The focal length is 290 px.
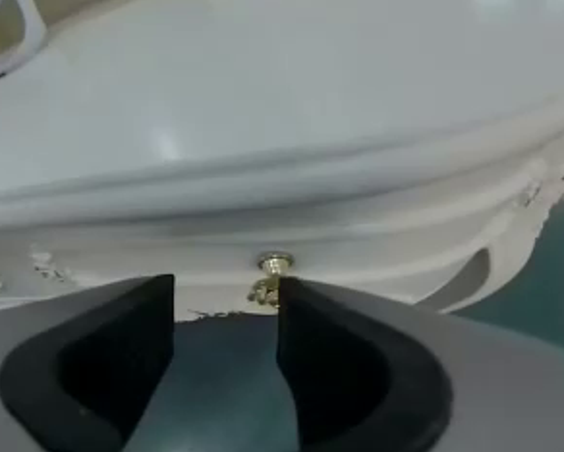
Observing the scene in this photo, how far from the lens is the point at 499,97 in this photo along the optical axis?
8.4 centimetres

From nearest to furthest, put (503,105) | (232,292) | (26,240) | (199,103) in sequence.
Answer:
1. (503,105)
2. (199,103)
3. (26,240)
4. (232,292)

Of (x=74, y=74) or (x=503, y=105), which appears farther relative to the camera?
(x=74, y=74)

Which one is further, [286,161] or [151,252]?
[151,252]

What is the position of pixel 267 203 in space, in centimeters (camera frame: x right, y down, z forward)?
(-0.4, -0.7, 9.0)

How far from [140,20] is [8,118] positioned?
0.425 feet

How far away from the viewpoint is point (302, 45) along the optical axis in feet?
0.377

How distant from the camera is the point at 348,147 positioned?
3.29 inches

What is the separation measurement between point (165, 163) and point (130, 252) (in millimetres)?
87

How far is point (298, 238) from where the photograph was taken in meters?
0.137

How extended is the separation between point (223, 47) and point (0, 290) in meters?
0.298

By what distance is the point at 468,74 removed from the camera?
0.298ft

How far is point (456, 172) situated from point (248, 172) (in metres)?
0.066

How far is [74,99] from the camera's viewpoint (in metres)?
0.124

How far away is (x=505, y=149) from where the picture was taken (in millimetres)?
86

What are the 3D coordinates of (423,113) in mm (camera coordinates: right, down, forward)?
(46, -33, 85)

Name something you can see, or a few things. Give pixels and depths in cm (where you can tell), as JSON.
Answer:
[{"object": "gold knob", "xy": [273, 275]}, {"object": "drawer", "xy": [338, 254], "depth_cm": 15.7}, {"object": "table", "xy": [389, 76], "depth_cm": 9.6}]

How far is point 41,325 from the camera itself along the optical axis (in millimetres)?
55
